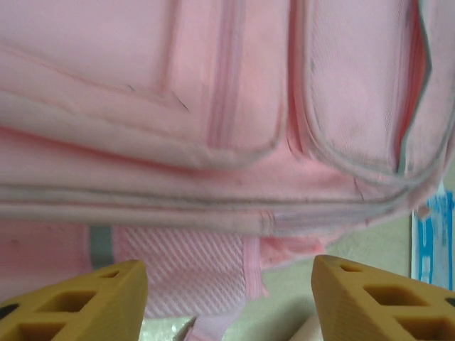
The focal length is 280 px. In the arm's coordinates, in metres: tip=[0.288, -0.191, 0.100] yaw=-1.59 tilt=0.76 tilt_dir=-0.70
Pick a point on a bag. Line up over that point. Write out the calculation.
Bag: pixel (280, 126)
Where the gripper would land: (180, 249)
Offset right in the picture ≈ 0.037 m
Offset up in the picture ≈ 0.059 m
Picture right, in the arm's axes = (cos(yaw), sin(yaw)) = (cos(-1.59), sin(-1.59)) = (-0.019, -1.000)
Picture up, in the arm's axes = (-sin(yaw), cos(yaw)) = (1.000, -0.019)
Move = offset right × picture right + offset up × picture up = 0.037 × (-0.019, -1.000) + 0.059 × (1.000, -0.019) = (0.058, -0.038) m
New position = tip + move = (0.288, -0.191) + (0.058, -0.038) = (0.346, -0.229) m
Distance to move = √(0.058² + (-0.038)²) = 0.069 m
Lined up already (within 0.02 m)? 0.069 ≥ 0.02, so no
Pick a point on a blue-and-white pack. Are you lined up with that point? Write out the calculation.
Blue-and-white pack: pixel (431, 257)
Where the gripper would land: (180, 249)
Offset right in the picture ≈ 0.321 m
Offset up in the picture ≈ -0.041 m
Picture right, in the arm's axes = (cos(yaw), sin(yaw)) = (cos(-1.59), sin(-1.59)) = (-0.019, -1.000)
Picture up, in the arm's axes = (-sin(yaw), cos(yaw)) = (1.000, -0.019)
Move = offset right × picture right + offset up × picture up = 0.321 × (-0.019, -1.000) + (-0.041) × (1.000, -0.019) = (-0.047, -0.320) m
New position = tip + move = (0.288, -0.191) + (-0.047, -0.320) = (0.241, -0.511) m
Distance to move = √((-0.047)² + (-0.320)²) = 0.323 m
Lined up (within 0.02 m)? 0.323 ≥ 0.02, so no
